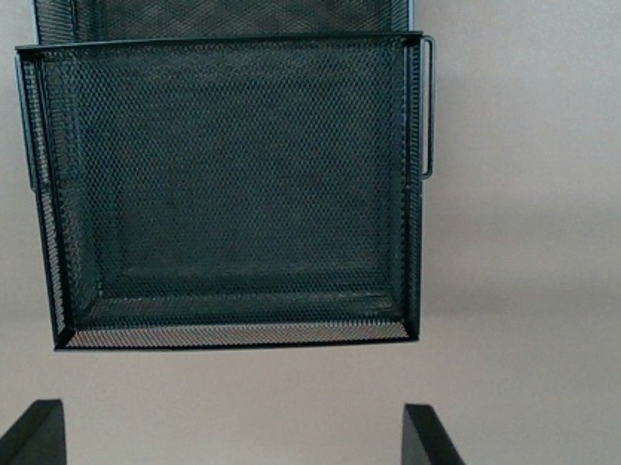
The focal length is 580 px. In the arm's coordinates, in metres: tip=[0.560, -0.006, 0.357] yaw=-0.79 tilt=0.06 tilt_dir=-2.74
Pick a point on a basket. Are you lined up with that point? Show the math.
Basket: at (229, 183)
Spot straight below the gripper: (269, 207)
Offset right in the image ≈ -0.035 m
Offset up in the image ≈ 0.022 m
Image right, in the arm's axes = (cos(yaw), sin(yaw)) = (cos(-0.79), sin(-0.79)) = (0.704, -0.710)
Image up, in the arm's axes = (-sin(yaw), cos(yaw)) = (0.710, 0.704)
Move = offset right · image right + offset up · image up = -0.035 · (0.704, -0.710) + 0.022 · (0.710, 0.704) = (-0.009, 0.040) m
New position = tip + move = (0.560, -0.006) + (-0.009, 0.040) = (0.551, 0.034) m
Distance to move = √((-0.009)² + 0.040²) = 0.041 m
Lined up (within 0.02 m)? 0.041 ≥ 0.02, so no
